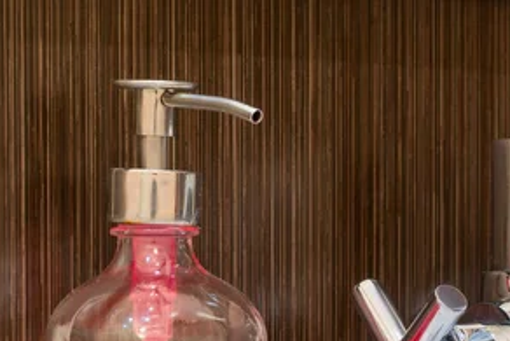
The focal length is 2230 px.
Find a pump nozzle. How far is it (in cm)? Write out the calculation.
Position in the image: (154, 154)
Opposite edges: (138, 222), (189, 83)
Size in pixels = √((189 - 138)² + (222 - 83)²) = 148 px
True size ≈ 5.4 cm
Depth = focal length · true size / size in pixels = 2230 · 5.4 / 148 = 81.4 cm
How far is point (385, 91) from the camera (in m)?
0.932
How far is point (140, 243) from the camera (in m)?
0.818
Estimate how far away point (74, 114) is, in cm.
84.3
